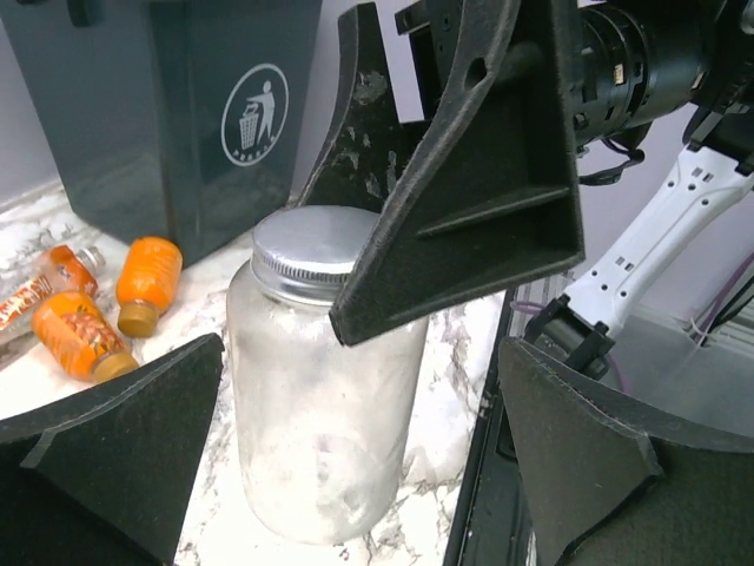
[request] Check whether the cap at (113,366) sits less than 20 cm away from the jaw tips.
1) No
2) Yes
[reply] 1
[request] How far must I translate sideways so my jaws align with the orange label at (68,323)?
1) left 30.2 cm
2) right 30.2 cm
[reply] 1
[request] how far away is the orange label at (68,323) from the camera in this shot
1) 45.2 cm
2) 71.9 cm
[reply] 1
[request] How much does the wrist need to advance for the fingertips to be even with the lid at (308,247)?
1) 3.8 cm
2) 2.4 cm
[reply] 2
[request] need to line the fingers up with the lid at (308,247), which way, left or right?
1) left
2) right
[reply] 1
